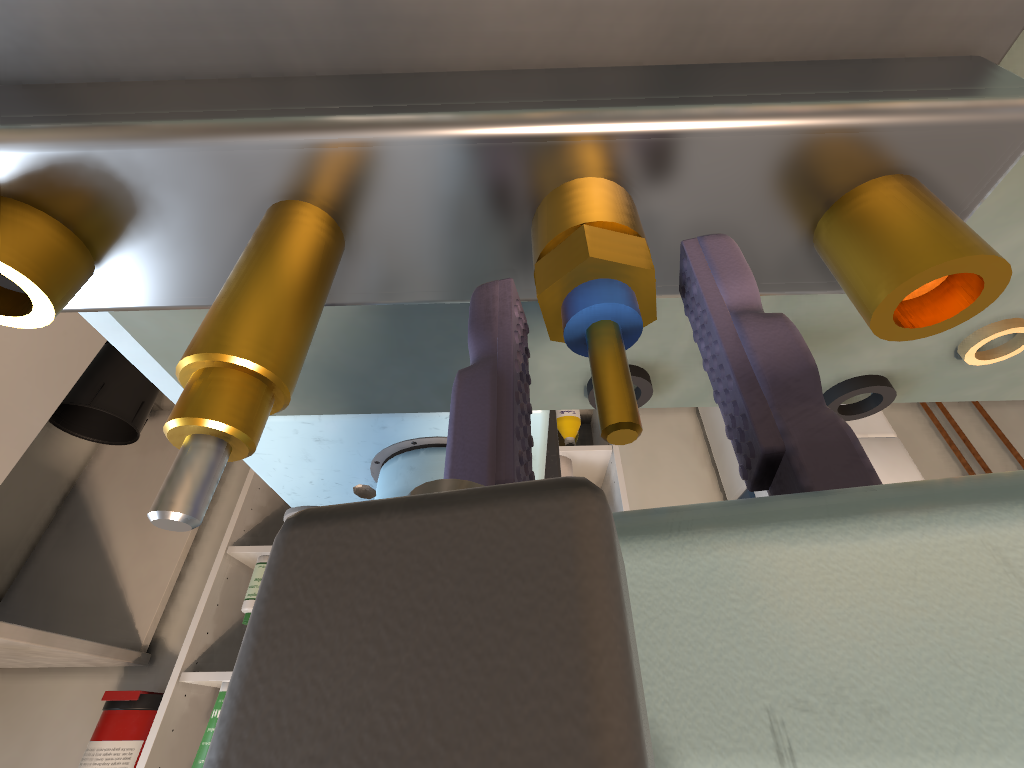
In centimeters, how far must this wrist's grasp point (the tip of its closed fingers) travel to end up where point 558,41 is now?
7.2

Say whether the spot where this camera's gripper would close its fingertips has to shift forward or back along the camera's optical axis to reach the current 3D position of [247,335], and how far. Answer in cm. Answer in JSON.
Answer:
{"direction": "back", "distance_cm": 2.4}

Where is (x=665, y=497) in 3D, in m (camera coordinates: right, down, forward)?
(0.541, 0.400, 1.599)

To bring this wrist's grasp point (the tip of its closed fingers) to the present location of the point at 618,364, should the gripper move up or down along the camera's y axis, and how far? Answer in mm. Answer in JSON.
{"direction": "down", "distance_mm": 18}

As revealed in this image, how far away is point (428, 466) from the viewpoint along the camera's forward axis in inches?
17.01

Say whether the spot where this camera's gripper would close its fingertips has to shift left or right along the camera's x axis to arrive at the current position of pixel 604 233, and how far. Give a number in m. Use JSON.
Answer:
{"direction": "right", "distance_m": 0.018}

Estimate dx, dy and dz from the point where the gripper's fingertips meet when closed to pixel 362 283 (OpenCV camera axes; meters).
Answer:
(-0.050, -0.010, 0.027)

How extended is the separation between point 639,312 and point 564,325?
17mm

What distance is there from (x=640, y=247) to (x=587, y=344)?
2.6 centimetres

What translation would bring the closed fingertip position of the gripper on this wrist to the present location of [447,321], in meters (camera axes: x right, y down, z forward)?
(-0.034, -0.009, 0.103)

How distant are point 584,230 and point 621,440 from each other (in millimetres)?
49

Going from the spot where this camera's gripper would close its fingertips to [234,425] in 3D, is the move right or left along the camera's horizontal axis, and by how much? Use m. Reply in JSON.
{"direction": "left", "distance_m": 0.055}

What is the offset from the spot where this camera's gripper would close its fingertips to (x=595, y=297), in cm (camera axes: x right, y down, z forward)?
(1.5, 0.3, -1.8)

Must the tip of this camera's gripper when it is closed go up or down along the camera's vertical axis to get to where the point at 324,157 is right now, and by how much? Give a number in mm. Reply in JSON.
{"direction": "up", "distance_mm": 35}

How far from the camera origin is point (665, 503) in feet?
5.20

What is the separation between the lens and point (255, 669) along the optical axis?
3.5cm

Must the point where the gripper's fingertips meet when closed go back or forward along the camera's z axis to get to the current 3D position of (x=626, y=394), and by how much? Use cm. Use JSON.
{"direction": "back", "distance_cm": 2.8}

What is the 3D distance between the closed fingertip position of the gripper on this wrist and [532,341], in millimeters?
115

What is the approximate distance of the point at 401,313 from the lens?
216mm

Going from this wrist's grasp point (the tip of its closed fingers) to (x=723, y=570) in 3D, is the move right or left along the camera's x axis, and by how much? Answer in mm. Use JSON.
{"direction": "right", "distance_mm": 20}
